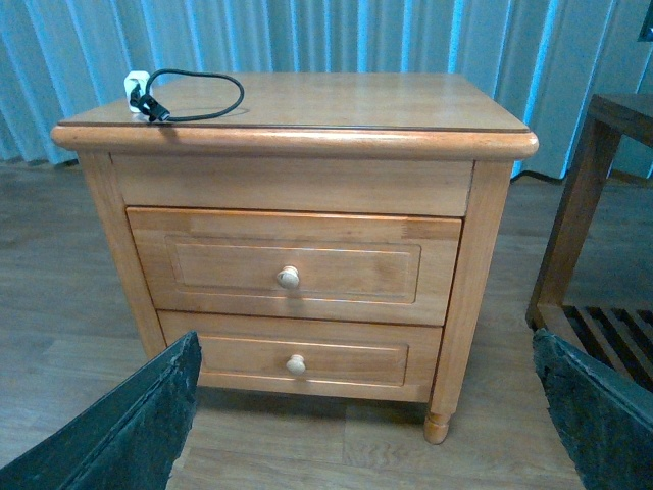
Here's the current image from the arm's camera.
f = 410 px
The distance from the fingertips to the charger @ (x=137, y=88) is 40.6 cm.
Straight-line range from the fingertips to the drawer @ (x=292, y=266): 38.1 cm.
